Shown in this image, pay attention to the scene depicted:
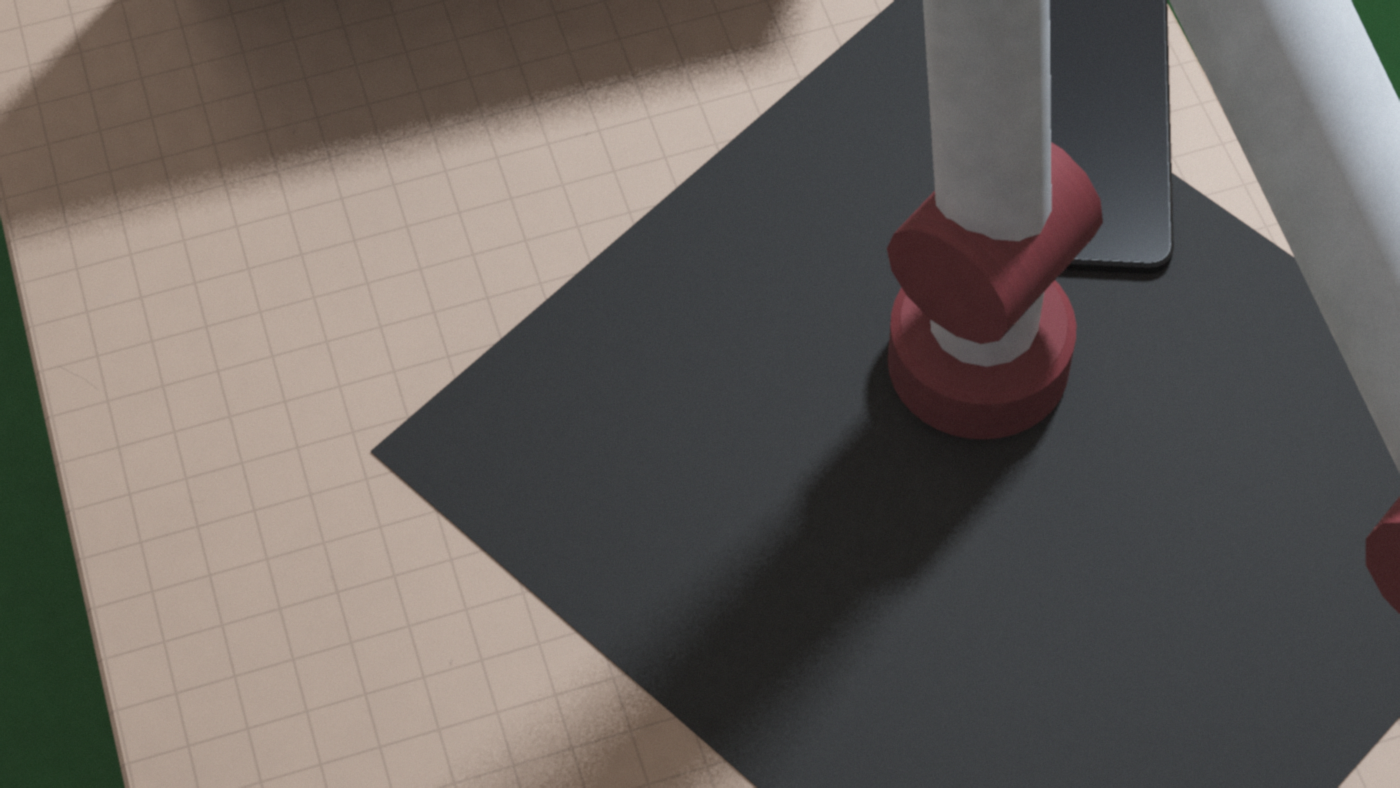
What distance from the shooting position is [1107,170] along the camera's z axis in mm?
1138

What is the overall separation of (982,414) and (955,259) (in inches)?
3.73

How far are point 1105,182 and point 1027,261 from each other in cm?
16.0

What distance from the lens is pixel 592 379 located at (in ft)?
3.60

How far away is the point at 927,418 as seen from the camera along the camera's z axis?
1.07m

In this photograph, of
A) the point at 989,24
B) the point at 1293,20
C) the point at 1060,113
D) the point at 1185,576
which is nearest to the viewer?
the point at 1293,20

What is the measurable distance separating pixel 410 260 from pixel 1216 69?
1.587ft

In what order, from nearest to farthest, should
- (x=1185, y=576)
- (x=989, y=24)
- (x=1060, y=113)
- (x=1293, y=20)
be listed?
(x=1293, y=20) → (x=989, y=24) → (x=1185, y=576) → (x=1060, y=113)

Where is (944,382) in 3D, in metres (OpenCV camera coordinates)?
(0.098, -0.005, 1.053)

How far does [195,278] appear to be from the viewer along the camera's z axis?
44.47 inches

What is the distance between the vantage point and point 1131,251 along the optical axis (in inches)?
43.93

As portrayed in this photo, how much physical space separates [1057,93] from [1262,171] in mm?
432

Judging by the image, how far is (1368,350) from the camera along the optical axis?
73.2 centimetres

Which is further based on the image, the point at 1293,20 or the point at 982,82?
the point at 982,82

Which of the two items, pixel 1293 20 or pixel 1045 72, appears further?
pixel 1045 72

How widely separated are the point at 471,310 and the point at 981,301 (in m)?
0.24

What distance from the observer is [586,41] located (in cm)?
119.3

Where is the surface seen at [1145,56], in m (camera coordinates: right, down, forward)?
(0.198, -0.150, 1.170)

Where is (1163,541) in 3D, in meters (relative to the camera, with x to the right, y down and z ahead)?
(0.185, 0.059, 1.052)

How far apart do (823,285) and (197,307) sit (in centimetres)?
26.6

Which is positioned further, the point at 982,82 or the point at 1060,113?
the point at 1060,113

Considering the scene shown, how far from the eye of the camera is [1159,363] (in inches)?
43.16

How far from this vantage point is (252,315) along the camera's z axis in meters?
1.12
